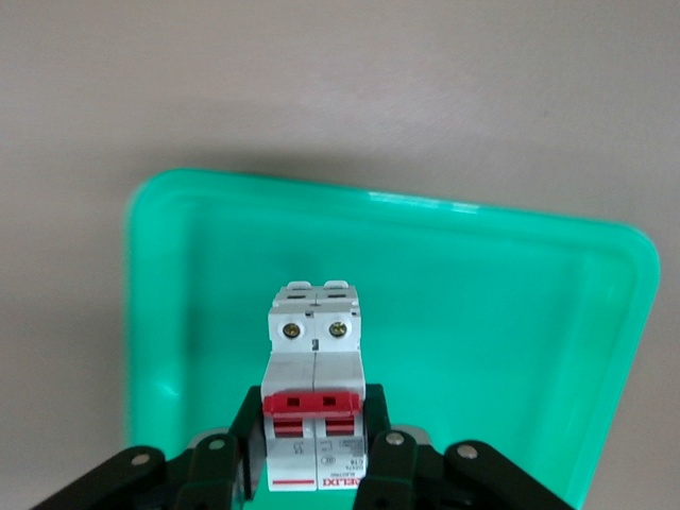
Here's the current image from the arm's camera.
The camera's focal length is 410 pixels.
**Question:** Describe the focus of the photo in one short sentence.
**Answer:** The photo looks slightly soft, with fine details a little blurred.

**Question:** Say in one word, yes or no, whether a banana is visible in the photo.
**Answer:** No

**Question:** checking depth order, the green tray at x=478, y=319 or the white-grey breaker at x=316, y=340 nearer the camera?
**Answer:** The white-grey breaker

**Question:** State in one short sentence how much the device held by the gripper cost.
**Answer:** I can't tell its price from the photo.

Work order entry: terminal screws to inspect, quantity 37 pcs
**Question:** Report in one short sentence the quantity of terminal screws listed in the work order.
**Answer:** The work order lists 37 pcs of terminal screws.

